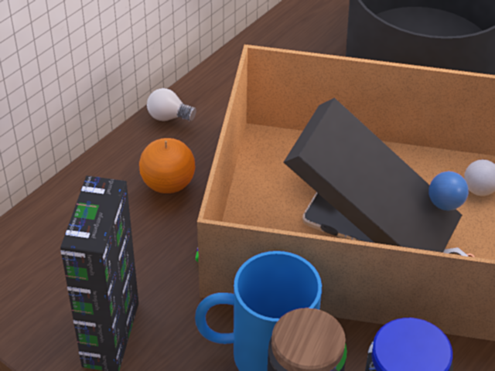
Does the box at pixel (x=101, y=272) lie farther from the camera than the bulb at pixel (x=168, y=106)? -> No
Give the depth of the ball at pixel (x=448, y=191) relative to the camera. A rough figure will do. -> Around 111 centimeters
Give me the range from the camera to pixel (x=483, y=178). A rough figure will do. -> Around 120 centimeters
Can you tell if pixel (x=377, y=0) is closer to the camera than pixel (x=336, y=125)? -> No
